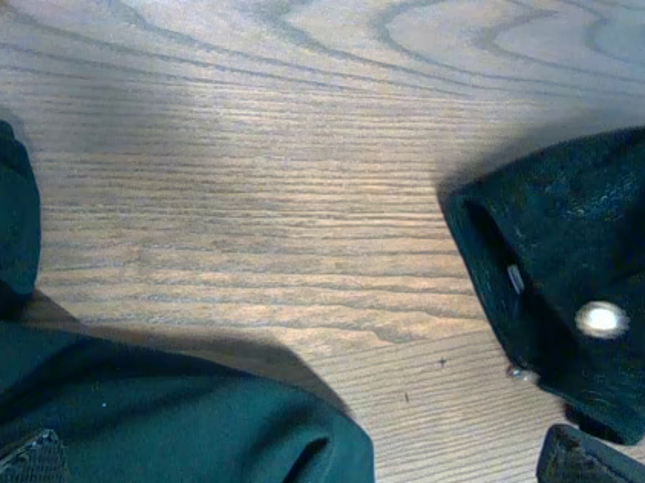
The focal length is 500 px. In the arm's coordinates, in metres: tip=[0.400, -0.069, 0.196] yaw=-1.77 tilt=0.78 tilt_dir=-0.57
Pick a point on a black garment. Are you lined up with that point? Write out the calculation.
Black garment: at (221, 465)
Where the gripper would land, going straight down: (178, 426)
Gap right in the image ≈ 0.022 m
Gap up in the image ≈ -0.018 m
Image right, in the arm's axes = (cos(yaw), sin(yaw)) = (cos(-1.77), sin(-1.77)) = (-0.198, -0.980)
Image up, in the arm's axes = (-sin(yaw), cos(yaw)) = (0.980, -0.198)
Move = gap right · image right + gap up · image up = 0.022 · (-0.198, -0.980) + (-0.018) · (0.980, -0.198) = (-0.022, -0.018) m
Target = tip + move = (0.400, -0.069) + (-0.022, -0.018) = (0.378, -0.087) m
Length of the move = √((-0.022)² + (-0.018)²) = 0.028 m
Lined up (within 0.02 m)? 0.028 ≥ 0.02, so no
